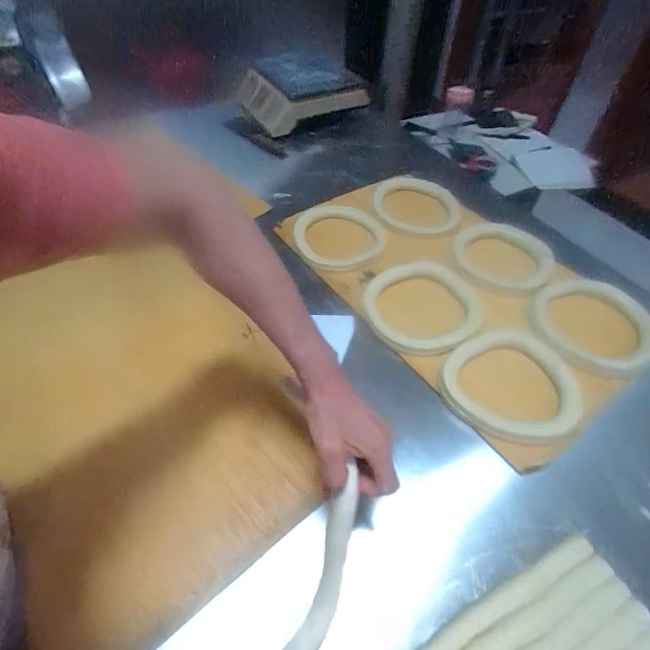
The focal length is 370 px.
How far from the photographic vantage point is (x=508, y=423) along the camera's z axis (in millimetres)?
551

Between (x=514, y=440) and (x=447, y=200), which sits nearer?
(x=514, y=440)

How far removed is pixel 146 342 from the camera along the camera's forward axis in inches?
25.23

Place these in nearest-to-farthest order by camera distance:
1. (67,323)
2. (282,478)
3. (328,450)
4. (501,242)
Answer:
(328,450) → (282,478) → (67,323) → (501,242)

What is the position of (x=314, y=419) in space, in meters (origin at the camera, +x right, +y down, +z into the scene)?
(-0.010, 0.088, 0.349)

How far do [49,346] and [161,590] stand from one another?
0.413 m

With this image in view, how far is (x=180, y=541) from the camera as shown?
0.458 m

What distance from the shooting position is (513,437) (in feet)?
1.775

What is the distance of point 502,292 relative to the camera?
2.529 feet

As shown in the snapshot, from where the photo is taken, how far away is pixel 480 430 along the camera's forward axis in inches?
21.87

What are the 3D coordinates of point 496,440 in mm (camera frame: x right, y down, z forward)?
(250, 169, 546)

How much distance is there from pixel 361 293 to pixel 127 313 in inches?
17.14

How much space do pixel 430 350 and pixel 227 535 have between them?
0.413 metres

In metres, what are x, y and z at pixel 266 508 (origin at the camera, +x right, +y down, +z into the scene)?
(-0.076, 0.237, 0.486)

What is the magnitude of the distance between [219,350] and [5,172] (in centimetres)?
48.0

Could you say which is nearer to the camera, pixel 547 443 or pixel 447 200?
pixel 547 443

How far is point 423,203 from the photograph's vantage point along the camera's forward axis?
1183 millimetres

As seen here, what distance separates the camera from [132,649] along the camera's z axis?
15.21 inches

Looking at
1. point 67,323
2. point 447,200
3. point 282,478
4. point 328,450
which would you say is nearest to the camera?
point 328,450

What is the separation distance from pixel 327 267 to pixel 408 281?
178 millimetres

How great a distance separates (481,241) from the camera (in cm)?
89.5

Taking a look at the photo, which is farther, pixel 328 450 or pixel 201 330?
pixel 201 330

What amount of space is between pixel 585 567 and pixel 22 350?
0.827m
